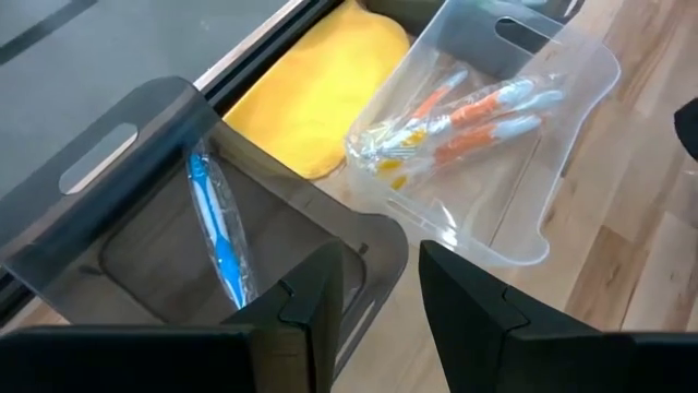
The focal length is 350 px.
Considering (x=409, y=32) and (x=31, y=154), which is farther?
(x=409, y=32)

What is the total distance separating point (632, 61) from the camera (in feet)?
1.22

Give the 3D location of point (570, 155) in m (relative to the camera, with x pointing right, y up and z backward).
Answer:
(0.202, 0.041, -0.323)

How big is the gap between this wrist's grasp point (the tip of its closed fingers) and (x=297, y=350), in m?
0.06

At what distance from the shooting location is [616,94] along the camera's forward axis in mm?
355

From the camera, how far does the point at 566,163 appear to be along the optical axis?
320 mm

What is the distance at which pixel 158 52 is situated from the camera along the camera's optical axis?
32.6 centimetres

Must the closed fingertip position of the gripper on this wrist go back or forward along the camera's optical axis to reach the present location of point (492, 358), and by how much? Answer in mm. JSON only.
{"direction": "back", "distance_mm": 46}

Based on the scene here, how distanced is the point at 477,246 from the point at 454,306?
0.445ft

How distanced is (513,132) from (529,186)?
5.0 cm

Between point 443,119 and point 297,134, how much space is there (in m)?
0.12

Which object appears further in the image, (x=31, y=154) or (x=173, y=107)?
(x=31, y=154)

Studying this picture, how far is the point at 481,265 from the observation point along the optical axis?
0.22 metres

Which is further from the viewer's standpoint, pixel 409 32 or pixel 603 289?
pixel 409 32

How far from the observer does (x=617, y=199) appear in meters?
0.31

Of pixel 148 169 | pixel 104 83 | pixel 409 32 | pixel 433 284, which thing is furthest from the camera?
pixel 409 32

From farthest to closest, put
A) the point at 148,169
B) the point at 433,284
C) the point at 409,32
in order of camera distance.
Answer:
the point at 409,32 → the point at 148,169 → the point at 433,284

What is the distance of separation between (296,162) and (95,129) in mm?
135

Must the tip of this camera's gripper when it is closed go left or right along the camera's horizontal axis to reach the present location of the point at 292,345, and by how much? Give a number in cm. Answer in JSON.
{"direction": "left", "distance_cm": 1.8}

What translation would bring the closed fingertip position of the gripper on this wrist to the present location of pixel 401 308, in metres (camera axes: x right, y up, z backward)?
(0.027, -0.061, -0.151)

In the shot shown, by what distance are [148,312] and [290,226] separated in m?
0.11

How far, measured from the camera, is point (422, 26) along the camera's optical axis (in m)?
0.36

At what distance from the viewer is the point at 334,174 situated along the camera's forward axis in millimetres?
295

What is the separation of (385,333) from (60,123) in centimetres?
31.6

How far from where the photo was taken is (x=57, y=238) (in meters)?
0.22

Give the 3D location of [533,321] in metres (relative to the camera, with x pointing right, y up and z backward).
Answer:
(0.031, -0.021, -0.060)

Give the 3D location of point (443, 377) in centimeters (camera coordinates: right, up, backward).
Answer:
(6.4, -12.4, -24.7)
